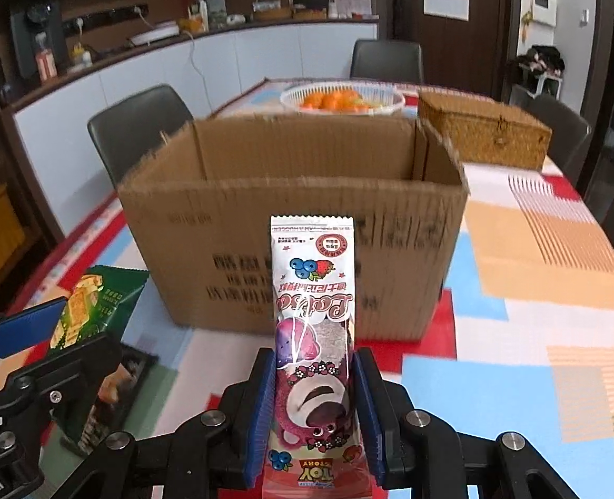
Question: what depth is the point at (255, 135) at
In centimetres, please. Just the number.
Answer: 30.9

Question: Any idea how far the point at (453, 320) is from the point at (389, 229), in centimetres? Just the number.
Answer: 15.2

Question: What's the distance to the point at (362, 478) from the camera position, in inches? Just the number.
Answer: 3.6

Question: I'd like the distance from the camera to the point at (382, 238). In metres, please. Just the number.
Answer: 0.195

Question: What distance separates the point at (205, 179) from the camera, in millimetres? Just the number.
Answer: 343

